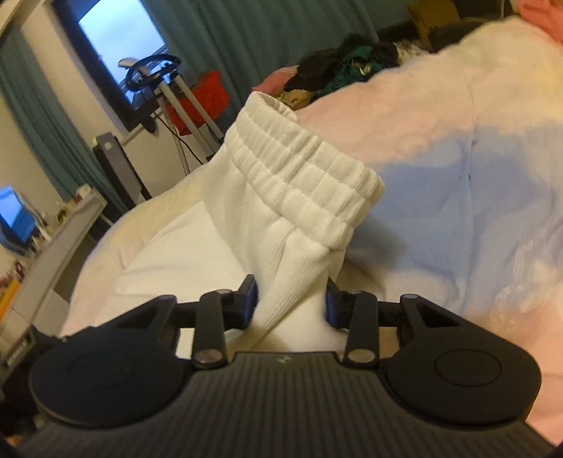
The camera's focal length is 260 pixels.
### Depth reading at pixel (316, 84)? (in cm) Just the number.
105.3

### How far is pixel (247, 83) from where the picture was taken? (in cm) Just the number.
135.8

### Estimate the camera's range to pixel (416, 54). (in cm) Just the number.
97.3

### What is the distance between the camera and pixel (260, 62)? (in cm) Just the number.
130.9

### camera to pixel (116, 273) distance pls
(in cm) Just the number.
42.8

